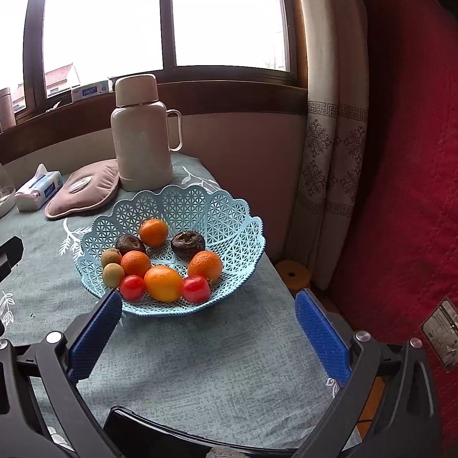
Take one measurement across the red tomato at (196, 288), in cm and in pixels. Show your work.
Physical span ~ 2.6 cm
Endpoints: (182, 288), (210, 289)
Apparent span = sqrt((210 - 182)**2 + (289 - 288)**2) = 28 px
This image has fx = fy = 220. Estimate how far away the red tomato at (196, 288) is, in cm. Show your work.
Distance from the camera = focal length * physical span / apparent span = 220 * 2.6 / 28 = 20.4 cm
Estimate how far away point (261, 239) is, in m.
0.22
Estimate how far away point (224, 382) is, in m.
0.15
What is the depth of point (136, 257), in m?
0.23
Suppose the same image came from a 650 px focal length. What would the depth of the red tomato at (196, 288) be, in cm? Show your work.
Distance from the camera = focal length * physical span / apparent span = 650 * 2.6 / 28 = 60.4 cm
